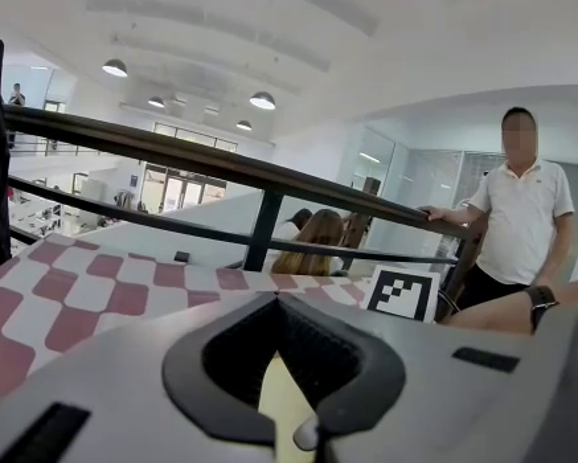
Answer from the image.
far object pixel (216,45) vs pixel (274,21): Pixel (216,45).
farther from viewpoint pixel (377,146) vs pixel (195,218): Pixel (377,146).
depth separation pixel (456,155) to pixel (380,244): 1.7 meters.
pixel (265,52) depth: 3.2 meters.
